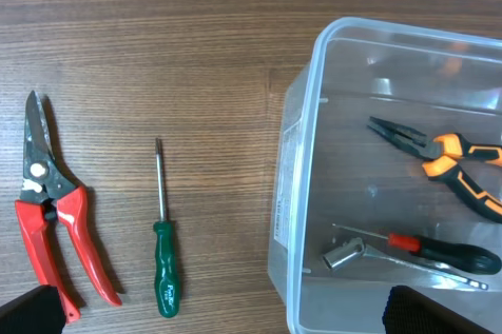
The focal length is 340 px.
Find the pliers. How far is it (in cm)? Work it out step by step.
Location: (53, 200)
Edges: (18, 217), (85, 196)
Size in the image = √((85 - 18)² + (217 - 196)²) = 70 px
Actual size ≈ 5.0 cm
Distance = focal length × actual size / size in the image = 340 × 5.0 / 70 = 24.3 cm
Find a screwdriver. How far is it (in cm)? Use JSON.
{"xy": [166, 258], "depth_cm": 25.8}
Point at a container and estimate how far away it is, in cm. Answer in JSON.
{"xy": [442, 81], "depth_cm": 24.9}
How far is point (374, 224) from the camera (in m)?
0.293
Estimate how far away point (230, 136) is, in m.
0.279
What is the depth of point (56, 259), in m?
0.264
